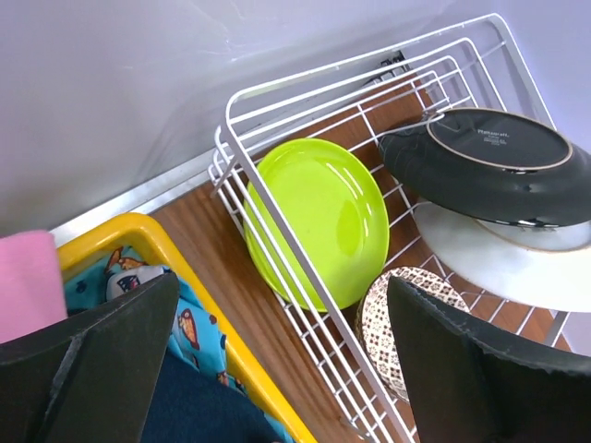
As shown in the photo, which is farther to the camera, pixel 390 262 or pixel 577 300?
pixel 390 262

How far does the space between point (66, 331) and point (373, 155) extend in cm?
37.1

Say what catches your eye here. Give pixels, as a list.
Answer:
- dish rack [242,175]

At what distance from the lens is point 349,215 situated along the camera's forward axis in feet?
1.147

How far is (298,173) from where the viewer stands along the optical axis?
1.082 feet

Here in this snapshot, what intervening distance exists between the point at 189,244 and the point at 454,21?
42.0 cm

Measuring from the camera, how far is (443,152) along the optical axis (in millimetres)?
341

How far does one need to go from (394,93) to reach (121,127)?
353 millimetres

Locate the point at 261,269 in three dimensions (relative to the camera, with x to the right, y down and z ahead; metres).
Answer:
(-0.031, 0.035, 0.286)

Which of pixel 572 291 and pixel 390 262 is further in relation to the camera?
pixel 390 262

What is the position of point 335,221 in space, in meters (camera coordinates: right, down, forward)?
(0.032, -0.002, 0.342)

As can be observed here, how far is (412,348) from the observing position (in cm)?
11.6

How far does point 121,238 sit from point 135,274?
0.023 m

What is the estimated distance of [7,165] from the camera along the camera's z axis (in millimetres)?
162

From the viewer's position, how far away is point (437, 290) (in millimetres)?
317

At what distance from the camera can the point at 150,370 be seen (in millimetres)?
121

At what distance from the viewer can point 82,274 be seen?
224 millimetres

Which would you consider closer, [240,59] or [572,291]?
[240,59]
